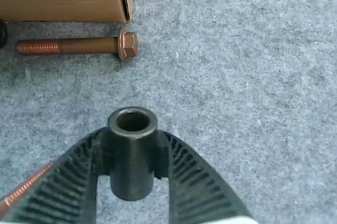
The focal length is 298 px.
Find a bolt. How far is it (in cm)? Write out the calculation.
Pixel: (77, 46)
Endpoints: (16, 45), (137, 45)
Apparent size = 137 - 16 = 121 px
Physical size ≈ 7.3 cm
Distance from the camera = focal length * physical size / apparent size = 298 * 7.3 / 121 = 18.0 cm
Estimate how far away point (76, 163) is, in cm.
10.1
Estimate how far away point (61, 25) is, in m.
0.19
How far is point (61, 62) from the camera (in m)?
0.19
